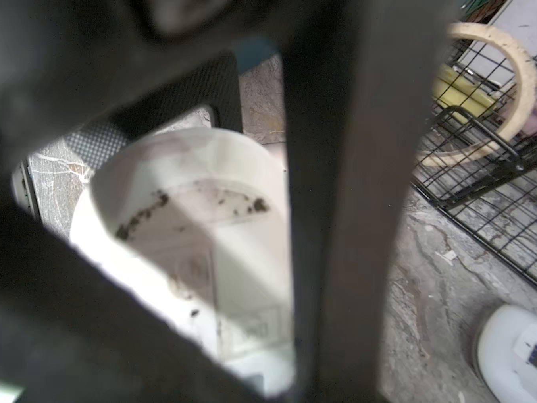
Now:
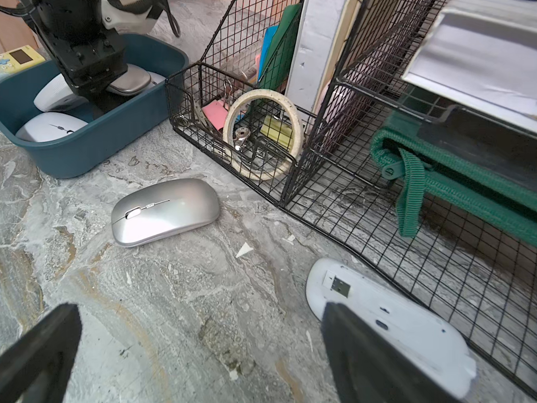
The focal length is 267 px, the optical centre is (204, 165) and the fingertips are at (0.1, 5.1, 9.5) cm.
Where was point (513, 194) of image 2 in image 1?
out of view
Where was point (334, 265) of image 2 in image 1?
[536, 326]
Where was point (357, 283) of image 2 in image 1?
out of view
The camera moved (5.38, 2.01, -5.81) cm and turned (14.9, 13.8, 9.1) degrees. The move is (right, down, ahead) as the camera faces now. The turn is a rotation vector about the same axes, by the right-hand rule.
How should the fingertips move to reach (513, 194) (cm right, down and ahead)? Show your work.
In image 1: out of view, so can't triangulate
Depth by eye ≈ 15.9 cm
Right of the camera ≈ 18.5 cm
Down from the camera ≈ 1.6 cm
From the fingertips = (right, down, depth) − fingertips = (18.5, 1.6, 15.9) − (0.1, 5.1, 9.5) = (18.4, -3.5, 6.4) cm
Would the fingertips close on that exact spot? no
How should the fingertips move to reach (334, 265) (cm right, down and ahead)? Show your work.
In image 1: (536, 326)
Lens distortion: small
Without the rotation = (536, 326) rotated by (-14.9, -13.8, -9.1) degrees = (465, 331)
Parallax in x = 465 − 334 = 131 px
Pixels from centre = 465 − 204 = 261 px
Depth = (focal length × move right − pixels from centre × move ahead) ÷ parallax = (267 × 5.38 − 261 × (-5.81)) ÷ 131 = (1436.46 − (-1516.41)) ÷ 131 = 2952.87 ÷ 131 = 22.5 cm
Right of the camera ≈ 11.0 cm
Down from the camera ≈ 7.9 cm
From the fingertips = (right, down, depth) − fingertips = (11.0, 7.9, 22.5) − (0.1, 5.1, 9.5) = (10.9, 2.8, 13.0) cm
Would the fingertips close on that exact spot? no
